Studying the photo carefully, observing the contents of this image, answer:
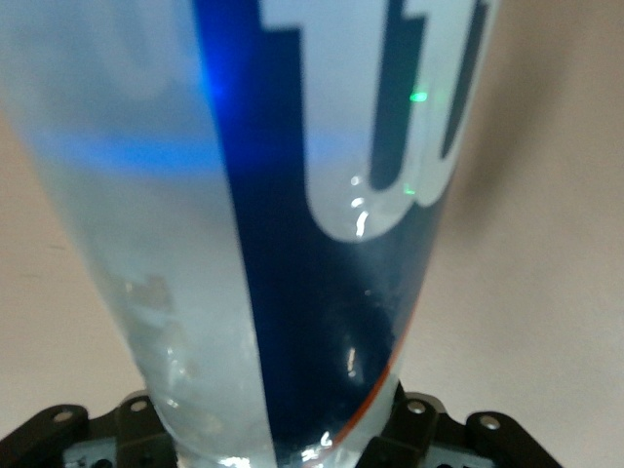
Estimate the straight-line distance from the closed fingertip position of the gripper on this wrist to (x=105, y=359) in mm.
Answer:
105

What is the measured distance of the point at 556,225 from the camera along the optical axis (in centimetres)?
14.3

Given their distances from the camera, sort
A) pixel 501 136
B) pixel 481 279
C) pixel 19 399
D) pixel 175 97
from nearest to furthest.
pixel 175 97 → pixel 501 136 → pixel 481 279 → pixel 19 399

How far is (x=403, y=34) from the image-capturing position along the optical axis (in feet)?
0.324

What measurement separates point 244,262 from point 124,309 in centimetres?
6.7

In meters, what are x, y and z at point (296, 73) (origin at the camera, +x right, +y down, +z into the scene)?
(-0.005, -0.042, 0.097)

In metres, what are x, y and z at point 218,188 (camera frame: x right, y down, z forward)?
(-0.027, -0.014, 0.108)

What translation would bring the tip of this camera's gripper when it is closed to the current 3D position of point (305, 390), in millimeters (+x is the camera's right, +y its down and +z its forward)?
(7, -15, -48)

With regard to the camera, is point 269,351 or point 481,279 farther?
point 481,279

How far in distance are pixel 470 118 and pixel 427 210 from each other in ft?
0.117

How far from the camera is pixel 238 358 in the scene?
0.116 m

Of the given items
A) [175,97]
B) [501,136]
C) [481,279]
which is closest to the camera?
[175,97]

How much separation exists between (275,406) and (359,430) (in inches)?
1.39

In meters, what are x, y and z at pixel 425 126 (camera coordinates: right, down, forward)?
(0.035, -0.036, 0.120)

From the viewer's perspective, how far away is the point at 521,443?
9.5cm

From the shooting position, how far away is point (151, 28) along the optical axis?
91 millimetres

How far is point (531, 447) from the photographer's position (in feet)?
0.306

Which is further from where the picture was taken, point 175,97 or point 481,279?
point 481,279

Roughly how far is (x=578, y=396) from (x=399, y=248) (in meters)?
0.170

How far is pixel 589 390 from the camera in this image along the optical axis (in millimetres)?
218

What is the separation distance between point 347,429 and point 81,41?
13.9cm

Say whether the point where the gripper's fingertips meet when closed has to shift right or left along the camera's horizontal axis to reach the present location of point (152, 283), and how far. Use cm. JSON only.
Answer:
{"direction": "left", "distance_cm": 4.3}

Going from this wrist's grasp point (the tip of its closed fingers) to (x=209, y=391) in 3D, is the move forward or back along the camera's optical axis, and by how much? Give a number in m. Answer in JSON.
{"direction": "back", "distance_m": 0.044}

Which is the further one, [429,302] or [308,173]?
[429,302]

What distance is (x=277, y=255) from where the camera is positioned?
0.116 metres

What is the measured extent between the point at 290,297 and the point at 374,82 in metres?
0.068

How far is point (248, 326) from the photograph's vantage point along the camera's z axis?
0.373 feet
